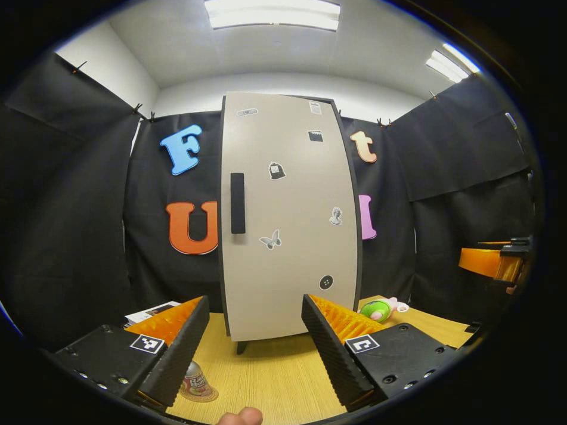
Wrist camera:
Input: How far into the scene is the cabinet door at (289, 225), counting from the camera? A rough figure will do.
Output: 43cm
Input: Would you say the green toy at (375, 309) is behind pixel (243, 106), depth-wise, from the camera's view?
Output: Yes
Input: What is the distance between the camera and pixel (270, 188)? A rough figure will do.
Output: 43cm
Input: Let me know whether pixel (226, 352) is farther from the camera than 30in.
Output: No
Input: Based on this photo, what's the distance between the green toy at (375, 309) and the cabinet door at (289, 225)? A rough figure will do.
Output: 48cm
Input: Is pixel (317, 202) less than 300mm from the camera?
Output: No
